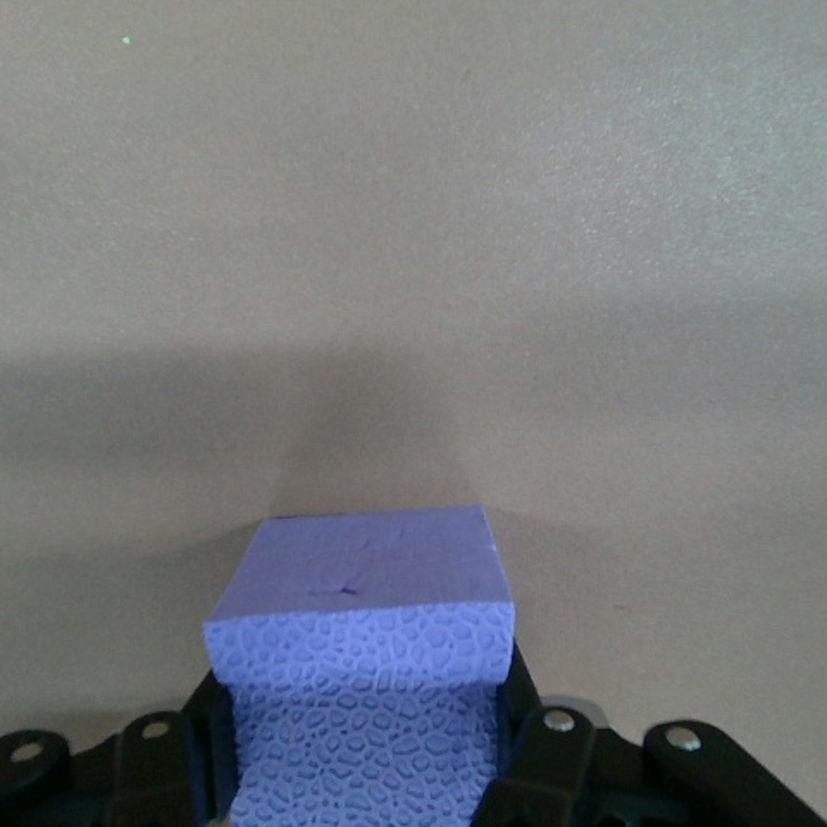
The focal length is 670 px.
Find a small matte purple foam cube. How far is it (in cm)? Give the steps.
Location: (357, 633)
Endpoints: (220, 681), (509, 662)
Size in the image = √((509 - 220)² + (681 - 662)²) = 290 px
Physical size ≈ 5.7 cm
Distance from the camera = focal length · physical size / size in the image = 670 · 5.7 / 290 = 13.2 cm
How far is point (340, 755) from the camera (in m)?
0.129
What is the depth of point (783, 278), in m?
0.167
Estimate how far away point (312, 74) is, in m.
0.159
